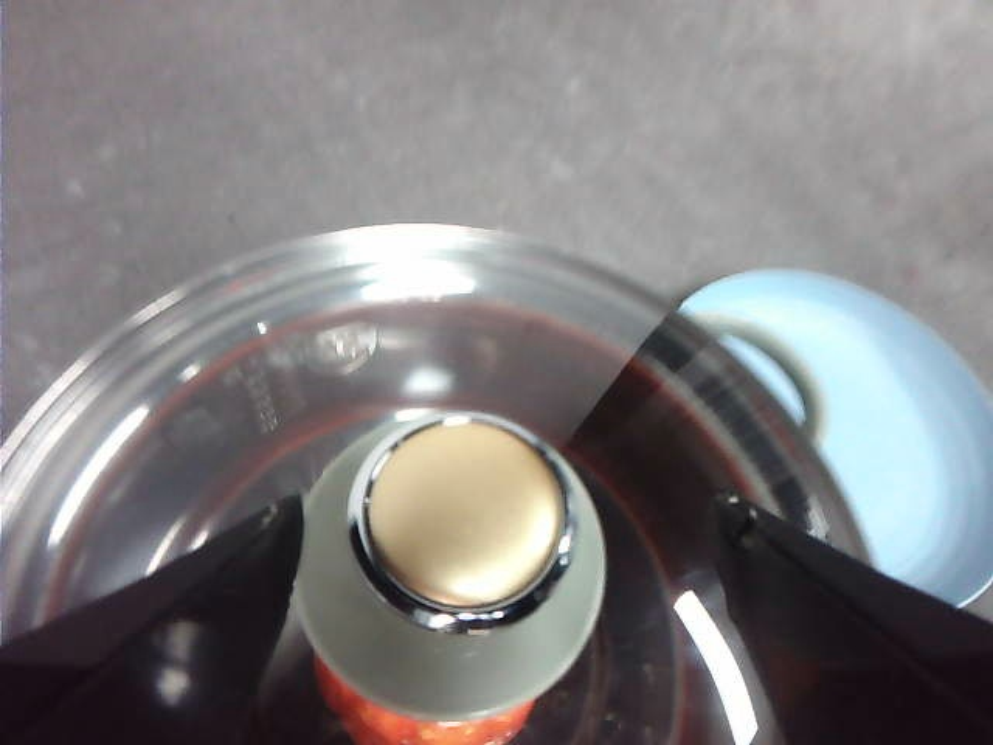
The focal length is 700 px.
What's the sideways correction so the jaws line up with the lid @ (211, 410)?
Answer: left by 9.9 cm
